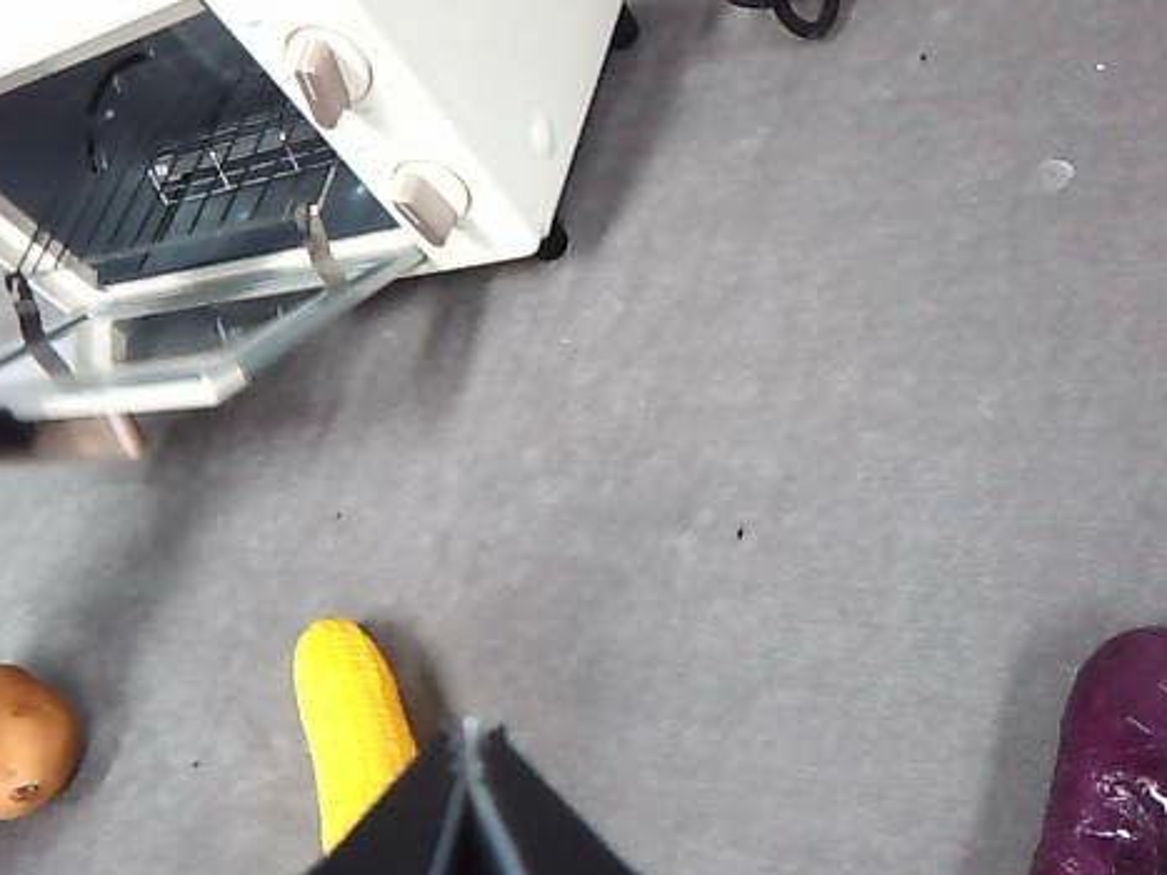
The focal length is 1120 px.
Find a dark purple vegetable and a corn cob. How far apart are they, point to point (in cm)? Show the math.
Dark purple vegetable: at (1120, 818), depth ~ 28.5 cm
Corn cob: at (351, 718), depth ~ 45.0 cm
Offset across the image ~ 21.3 cm
Depth offset = 45.0 - 28.5 = 16.5 cm
Total distance = sqrt(offset across the image**2 + depth offset**2) = sqrt(21.3**2 + 16.5**2) = 26.9 cm
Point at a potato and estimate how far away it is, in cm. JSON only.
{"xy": [6, 738], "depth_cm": 54.1}
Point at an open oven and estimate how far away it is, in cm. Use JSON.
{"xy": [408, 63], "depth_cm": 45.0}
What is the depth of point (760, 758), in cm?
38.7
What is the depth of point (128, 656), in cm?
59.7
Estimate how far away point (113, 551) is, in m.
0.649
